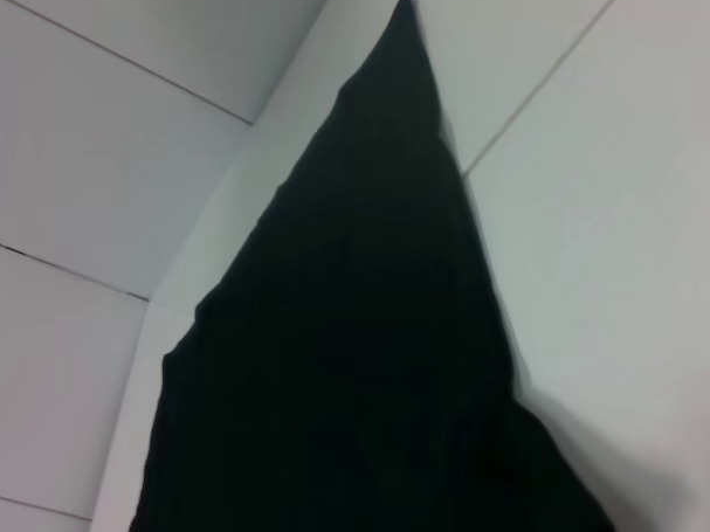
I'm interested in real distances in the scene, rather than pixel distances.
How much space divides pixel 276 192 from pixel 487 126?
1.212ft

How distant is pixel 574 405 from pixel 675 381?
41 millimetres

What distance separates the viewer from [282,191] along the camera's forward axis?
2.297ft

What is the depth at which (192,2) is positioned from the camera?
2.906 ft

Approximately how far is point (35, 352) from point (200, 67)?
0.487 m

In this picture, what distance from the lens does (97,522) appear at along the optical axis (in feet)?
2.975

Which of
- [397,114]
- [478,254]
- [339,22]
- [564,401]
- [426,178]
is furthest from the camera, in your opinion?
[339,22]

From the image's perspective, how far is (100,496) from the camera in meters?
0.960

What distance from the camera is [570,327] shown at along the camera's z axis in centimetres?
26.6

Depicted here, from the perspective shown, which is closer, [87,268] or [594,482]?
[594,482]

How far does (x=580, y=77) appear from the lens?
32.7 cm

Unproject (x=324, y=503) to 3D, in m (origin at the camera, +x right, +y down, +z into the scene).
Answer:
(-0.016, 0.126, 0.379)

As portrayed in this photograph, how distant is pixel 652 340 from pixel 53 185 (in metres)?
0.997

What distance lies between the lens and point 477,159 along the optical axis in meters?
0.385

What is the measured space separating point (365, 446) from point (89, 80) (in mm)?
762

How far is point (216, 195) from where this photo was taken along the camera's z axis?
3.439 ft

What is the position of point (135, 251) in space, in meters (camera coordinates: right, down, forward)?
(-0.353, -0.023, 1.148)

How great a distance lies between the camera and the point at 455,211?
1.220ft

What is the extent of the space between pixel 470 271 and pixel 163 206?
2.735 feet

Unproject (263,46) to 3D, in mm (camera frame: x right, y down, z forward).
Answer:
(-118, -285, 925)

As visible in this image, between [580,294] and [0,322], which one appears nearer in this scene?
[580,294]

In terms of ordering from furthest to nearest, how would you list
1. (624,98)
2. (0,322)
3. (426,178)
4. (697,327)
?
1. (0,322)
2. (426,178)
3. (624,98)
4. (697,327)

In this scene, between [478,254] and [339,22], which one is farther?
[339,22]
